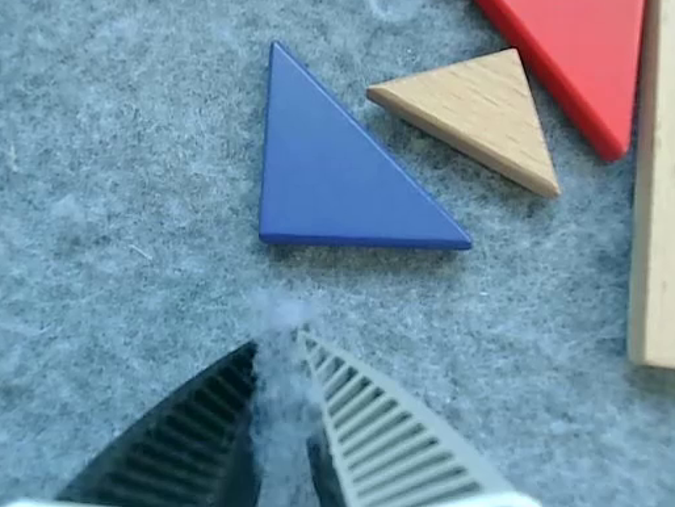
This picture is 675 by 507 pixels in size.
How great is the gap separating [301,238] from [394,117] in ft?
0.119

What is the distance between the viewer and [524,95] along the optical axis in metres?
0.129

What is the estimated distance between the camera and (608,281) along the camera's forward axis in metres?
0.132

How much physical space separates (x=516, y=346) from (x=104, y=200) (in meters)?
0.098

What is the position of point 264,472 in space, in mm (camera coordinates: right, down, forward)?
(-16, 47, 126)

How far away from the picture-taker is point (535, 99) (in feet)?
0.447

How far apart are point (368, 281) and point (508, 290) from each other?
3.1 cm

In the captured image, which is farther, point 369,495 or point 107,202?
point 107,202

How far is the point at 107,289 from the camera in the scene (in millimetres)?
132

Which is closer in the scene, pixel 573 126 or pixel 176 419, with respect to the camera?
pixel 176 419

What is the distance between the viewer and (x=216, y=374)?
0.110 m

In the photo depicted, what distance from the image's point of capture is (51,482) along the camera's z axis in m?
0.127

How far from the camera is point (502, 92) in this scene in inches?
5.07

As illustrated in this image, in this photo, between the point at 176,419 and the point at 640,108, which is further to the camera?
the point at 640,108

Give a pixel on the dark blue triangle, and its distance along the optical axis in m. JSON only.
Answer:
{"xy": [332, 183], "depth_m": 0.125}

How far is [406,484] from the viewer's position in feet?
0.285

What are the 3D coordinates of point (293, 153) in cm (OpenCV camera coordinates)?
(-0.9, -2.1, 12.6)

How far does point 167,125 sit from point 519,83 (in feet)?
0.259
